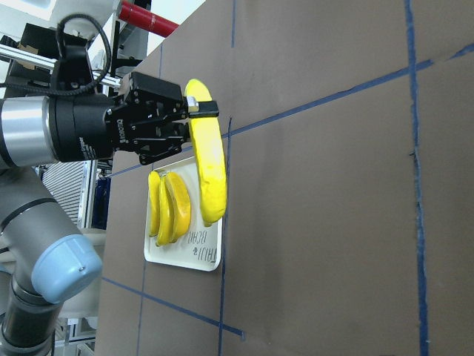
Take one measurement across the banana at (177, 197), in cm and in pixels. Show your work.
Actual span ≈ 16.5 cm
Opposite edges: (175, 173), (181, 235)
Apparent span = √((181 - 175)² + (235 - 173)²) = 62 px
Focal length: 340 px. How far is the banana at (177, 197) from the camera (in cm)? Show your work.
Distance from the camera = focal length × actual span / apparent span = 340 × 16.5 / 62 = 90.5 cm
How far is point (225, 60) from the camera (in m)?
0.81
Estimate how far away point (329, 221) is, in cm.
51.6
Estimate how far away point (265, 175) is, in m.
0.64
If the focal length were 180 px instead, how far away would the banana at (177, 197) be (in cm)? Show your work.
Distance from the camera = focal length × actual span / apparent span = 180 × 16.5 / 62 = 47.9 cm
